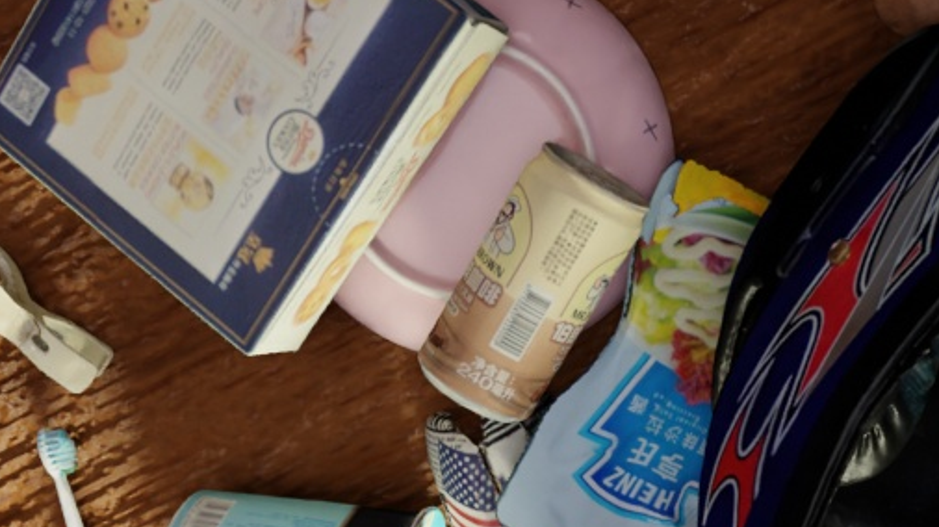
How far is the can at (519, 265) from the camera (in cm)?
76.0
